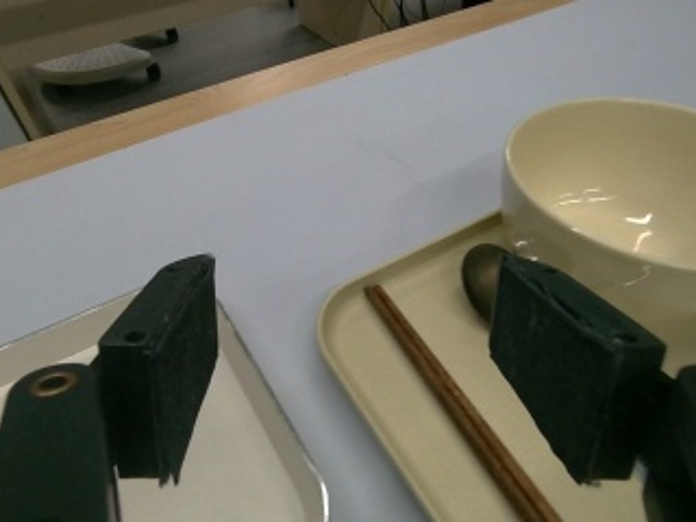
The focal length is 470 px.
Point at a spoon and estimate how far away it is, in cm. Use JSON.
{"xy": [486, 255], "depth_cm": 22.7}
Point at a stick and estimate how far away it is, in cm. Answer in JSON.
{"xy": [520, 490], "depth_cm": 17.3}
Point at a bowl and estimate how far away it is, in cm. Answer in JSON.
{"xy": [636, 172], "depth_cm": 25.2}
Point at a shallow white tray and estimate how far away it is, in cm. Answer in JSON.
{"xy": [249, 481], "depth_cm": 18.6}
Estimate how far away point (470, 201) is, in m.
0.293
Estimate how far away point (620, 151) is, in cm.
24.9
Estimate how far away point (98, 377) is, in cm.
7.0
